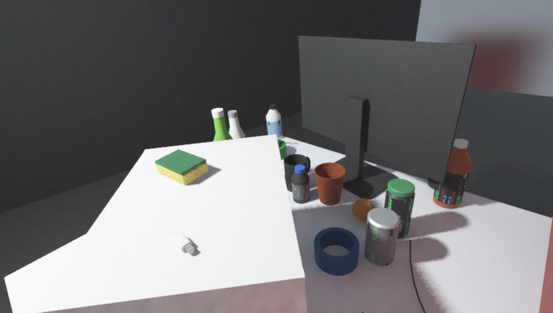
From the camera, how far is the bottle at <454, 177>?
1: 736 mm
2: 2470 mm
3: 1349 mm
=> 1
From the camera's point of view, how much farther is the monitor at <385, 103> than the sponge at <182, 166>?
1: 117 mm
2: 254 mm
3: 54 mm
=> 2
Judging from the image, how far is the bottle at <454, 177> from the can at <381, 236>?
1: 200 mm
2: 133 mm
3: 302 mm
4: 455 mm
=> 3
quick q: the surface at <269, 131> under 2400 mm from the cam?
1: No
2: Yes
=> 2
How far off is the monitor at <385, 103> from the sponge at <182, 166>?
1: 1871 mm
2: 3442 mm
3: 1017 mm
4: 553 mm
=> 4
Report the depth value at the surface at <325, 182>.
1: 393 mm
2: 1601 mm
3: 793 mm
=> 3
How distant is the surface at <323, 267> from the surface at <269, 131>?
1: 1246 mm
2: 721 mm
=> 2
